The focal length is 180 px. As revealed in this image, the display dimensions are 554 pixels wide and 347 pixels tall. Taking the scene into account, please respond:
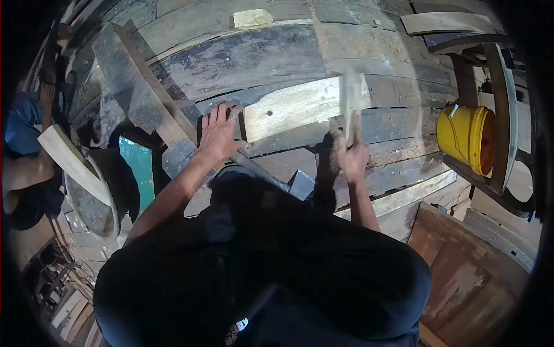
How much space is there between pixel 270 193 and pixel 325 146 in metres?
0.21

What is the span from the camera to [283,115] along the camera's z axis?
43.4 centimetres

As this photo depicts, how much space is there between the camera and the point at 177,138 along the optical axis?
14.57 inches

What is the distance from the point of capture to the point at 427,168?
56.1 cm

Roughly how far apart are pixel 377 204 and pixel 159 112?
0.75 metres

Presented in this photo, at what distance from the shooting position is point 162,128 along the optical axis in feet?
1.18

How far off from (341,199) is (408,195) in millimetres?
336

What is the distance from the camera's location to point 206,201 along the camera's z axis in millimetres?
522

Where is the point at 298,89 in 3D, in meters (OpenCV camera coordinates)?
(0.062, -0.225, 0.415)

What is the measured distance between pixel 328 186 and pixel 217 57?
1.609ft

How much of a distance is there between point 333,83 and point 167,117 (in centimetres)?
43.2

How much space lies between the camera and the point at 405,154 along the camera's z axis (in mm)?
530

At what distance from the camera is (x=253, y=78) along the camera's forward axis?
0.41 metres

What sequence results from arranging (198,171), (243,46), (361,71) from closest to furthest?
(198,171)
(243,46)
(361,71)

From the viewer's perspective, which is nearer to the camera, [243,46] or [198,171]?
[198,171]

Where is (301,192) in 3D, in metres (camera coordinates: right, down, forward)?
(0.079, 0.045, 0.518)

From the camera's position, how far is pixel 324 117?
44.7 centimetres

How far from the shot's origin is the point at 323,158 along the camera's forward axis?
52.0 centimetres

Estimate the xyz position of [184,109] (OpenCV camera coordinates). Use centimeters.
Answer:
(-24.9, -18.8, 42.0)

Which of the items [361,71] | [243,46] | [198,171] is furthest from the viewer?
[361,71]

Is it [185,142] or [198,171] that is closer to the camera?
[198,171]

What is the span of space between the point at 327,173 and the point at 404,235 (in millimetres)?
590

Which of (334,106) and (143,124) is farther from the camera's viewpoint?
(334,106)
